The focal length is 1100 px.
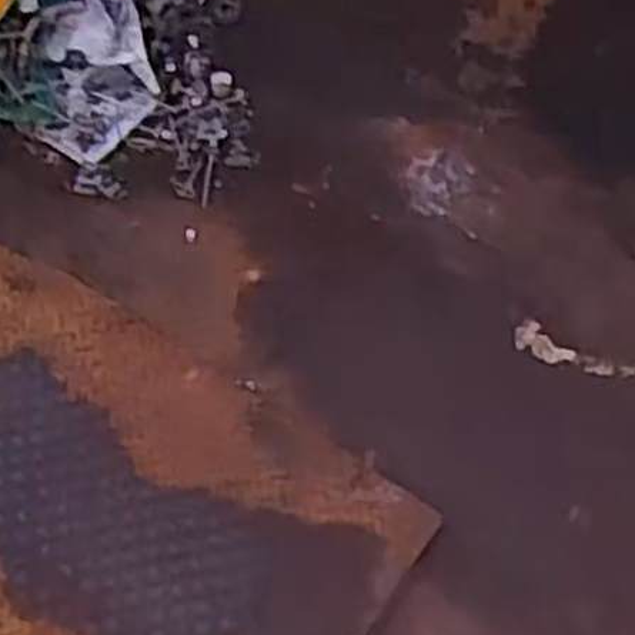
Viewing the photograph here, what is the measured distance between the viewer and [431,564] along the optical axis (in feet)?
4.588

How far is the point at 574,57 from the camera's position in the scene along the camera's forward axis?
171.5cm

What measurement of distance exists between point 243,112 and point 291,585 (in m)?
0.681

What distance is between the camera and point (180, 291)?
1.496 meters

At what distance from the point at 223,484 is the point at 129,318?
0.863 feet

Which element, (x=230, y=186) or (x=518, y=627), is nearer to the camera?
(x=518, y=627)

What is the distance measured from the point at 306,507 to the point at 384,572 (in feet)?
0.418

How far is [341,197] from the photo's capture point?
62.24 inches

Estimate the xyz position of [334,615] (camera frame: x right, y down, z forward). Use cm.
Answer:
(2.1, 36.1, 132.0)

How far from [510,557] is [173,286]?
0.574m

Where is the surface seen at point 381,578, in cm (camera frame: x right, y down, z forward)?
(7.9, 32.0, 134.1)

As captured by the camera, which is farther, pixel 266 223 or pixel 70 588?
pixel 266 223

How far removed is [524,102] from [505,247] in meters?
0.252

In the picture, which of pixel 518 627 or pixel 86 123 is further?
pixel 86 123

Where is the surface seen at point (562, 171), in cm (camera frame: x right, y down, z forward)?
(37.2, -22.0, 169.3)

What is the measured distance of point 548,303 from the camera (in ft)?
5.220

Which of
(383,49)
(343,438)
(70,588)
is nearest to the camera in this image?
(70,588)

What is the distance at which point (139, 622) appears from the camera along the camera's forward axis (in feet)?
4.268

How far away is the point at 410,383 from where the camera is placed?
59.02 inches

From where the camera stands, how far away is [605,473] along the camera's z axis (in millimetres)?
1488

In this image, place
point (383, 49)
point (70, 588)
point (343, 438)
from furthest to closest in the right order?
point (383, 49)
point (343, 438)
point (70, 588)

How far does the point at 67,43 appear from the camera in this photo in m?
1.551

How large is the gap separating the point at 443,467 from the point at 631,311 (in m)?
0.383
